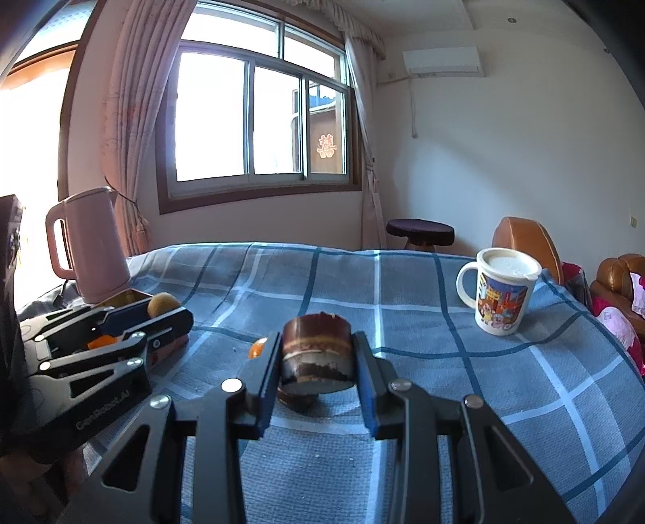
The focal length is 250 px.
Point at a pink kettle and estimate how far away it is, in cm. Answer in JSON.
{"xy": [108, 264], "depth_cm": 37.6}
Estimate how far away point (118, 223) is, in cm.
83.5
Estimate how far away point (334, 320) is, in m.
0.108
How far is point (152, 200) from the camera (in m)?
0.992
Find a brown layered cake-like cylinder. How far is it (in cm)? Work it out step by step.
Pixel: (317, 342)
Opposite edges: (282, 353), (353, 353)
Span in pixels = 353 - 282 = 71 px
Physical span ~ 3.0 cm
Distance = focal length * physical span / span in pixels = 250 * 3.0 / 71 = 10.6 cm
